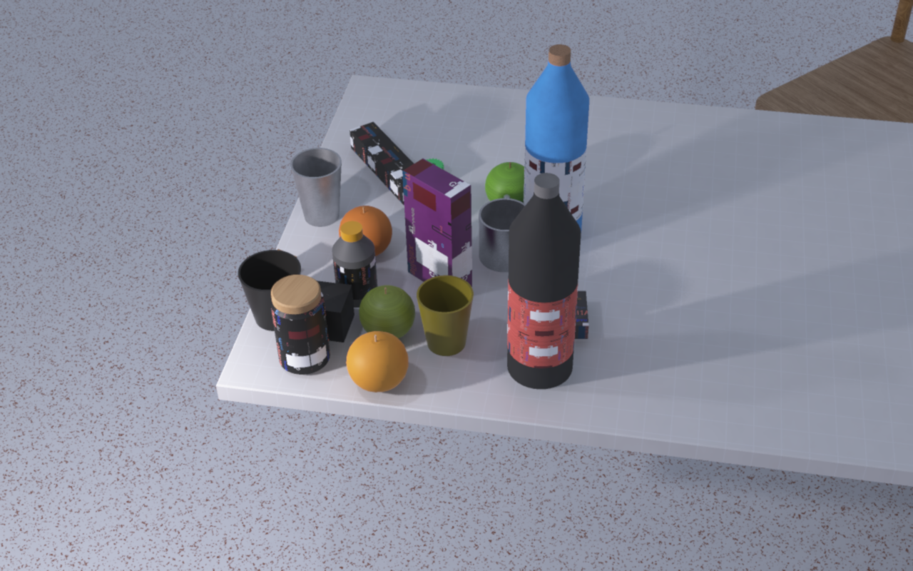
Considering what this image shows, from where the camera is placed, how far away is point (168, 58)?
350.0cm

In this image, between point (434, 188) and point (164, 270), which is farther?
point (164, 270)

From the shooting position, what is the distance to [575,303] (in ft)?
5.374

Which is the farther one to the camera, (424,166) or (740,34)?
(740,34)

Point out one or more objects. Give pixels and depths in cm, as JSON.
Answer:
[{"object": "cup", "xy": [318, 185], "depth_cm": 189.9}]

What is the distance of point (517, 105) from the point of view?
2198mm

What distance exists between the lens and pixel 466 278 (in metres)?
1.835

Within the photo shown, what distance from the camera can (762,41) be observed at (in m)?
3.518

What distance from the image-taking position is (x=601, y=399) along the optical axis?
66.54 inches

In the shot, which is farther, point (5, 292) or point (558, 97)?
point (5, 292)

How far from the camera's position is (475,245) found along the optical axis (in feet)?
6.319

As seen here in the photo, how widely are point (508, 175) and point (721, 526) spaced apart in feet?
2.637

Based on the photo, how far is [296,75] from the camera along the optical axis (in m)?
3.429

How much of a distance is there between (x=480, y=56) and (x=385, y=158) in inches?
60.15

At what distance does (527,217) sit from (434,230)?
254mm

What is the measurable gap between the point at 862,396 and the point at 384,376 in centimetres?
62.2

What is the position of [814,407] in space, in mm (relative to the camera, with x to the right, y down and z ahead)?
(463, 158, 1673)

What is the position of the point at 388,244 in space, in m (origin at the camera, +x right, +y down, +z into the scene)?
(-0.099, -0.060, 1.890)
